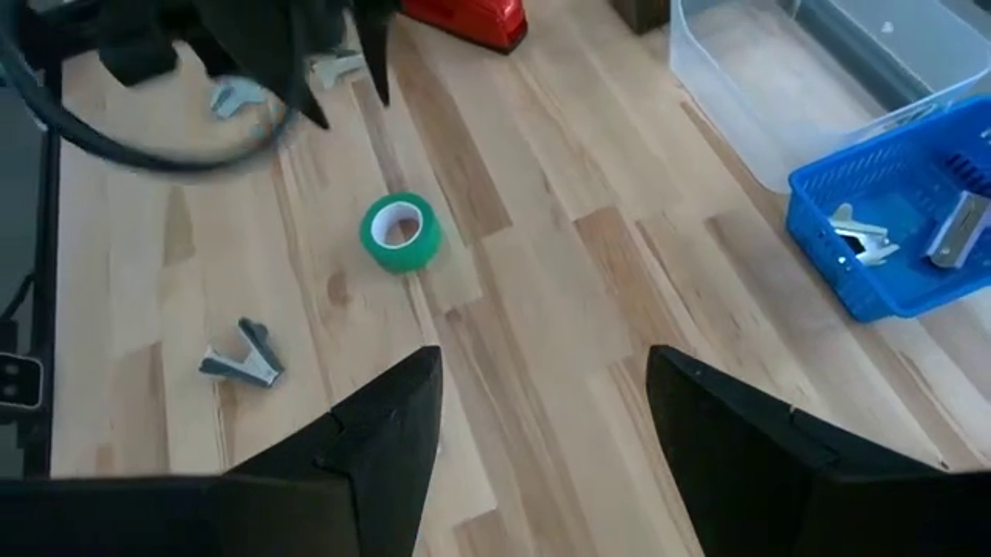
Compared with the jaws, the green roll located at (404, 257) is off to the left.
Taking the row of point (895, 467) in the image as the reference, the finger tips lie above it.
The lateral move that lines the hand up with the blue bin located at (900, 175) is 11 in right.
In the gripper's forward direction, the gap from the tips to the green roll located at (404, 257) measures 11 in.
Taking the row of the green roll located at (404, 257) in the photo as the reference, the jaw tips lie below it.
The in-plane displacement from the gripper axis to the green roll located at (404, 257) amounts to 4 in left and 3 in down.
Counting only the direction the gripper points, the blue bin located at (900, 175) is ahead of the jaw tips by 11 in.
